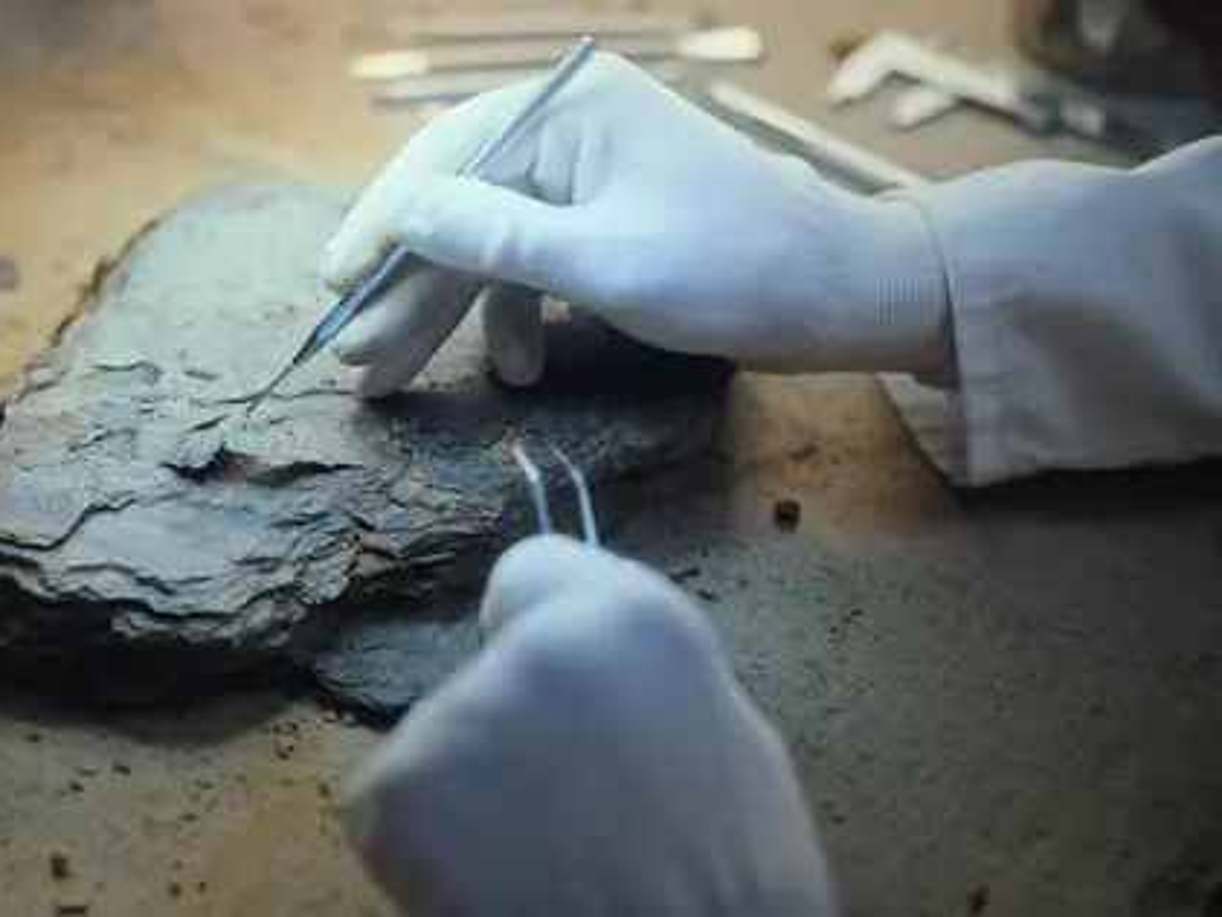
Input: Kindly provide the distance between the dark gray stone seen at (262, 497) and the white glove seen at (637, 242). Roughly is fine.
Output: 13 centimetres
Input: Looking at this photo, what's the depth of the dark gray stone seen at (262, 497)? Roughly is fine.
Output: 84 centimetres
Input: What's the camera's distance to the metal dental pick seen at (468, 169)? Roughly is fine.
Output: 87 centimetres
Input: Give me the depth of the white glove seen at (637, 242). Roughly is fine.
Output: 84 centimetres
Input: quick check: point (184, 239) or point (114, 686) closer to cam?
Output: point (114, 686)
